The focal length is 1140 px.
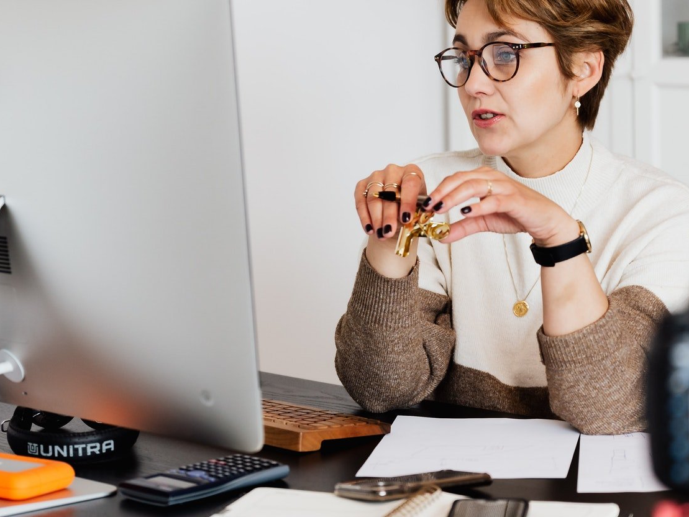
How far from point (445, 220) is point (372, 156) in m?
1.35

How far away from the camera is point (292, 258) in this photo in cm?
295

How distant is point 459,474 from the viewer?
3.57ft

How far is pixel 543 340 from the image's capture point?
1354 mm

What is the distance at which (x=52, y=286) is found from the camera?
1078 mm

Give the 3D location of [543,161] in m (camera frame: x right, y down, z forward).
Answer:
(0.29, -0.14, 1.66)

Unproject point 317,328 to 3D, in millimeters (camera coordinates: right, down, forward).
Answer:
(-73, 187, 3051)

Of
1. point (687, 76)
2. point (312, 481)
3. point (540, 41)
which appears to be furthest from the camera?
point (687, 76)

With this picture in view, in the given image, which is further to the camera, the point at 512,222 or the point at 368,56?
the point at 368,56

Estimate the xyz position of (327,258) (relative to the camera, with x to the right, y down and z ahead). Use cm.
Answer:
(-5, 0, 302)

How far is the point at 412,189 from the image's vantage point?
1331 millimetres

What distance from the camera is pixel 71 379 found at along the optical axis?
1.10m

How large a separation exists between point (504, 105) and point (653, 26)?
1.23 m

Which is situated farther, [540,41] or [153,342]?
[540,41]

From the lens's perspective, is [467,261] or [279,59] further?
[279,59]

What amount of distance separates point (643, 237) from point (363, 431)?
48cm

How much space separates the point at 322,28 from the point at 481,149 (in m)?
1.34

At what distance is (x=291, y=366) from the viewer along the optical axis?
9.94 feet

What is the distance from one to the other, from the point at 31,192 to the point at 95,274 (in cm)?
11

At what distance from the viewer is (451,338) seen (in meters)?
1.61

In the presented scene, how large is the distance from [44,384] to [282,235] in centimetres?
181

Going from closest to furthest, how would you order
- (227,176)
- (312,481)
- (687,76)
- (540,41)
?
(227,176) → (312,481) → (540,41) → (687,76)

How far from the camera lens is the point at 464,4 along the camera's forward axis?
1719mm
